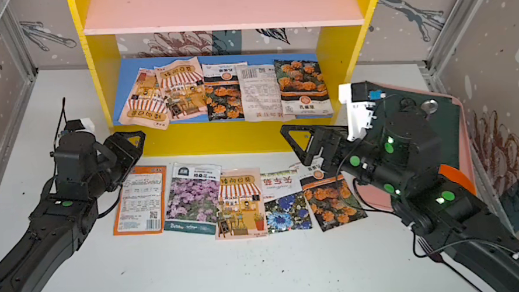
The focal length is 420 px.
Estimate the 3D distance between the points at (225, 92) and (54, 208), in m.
0.47
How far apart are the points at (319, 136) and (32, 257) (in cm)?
42.1
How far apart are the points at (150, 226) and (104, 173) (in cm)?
24.6
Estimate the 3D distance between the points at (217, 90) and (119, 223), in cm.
36.6
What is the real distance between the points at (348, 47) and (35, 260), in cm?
61.9
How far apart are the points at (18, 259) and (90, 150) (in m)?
0.20
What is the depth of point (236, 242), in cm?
90.8
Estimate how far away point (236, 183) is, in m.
0.99
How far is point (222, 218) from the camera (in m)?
0.93
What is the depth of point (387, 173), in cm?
60.8
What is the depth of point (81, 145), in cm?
66.7
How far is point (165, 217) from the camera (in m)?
0.93
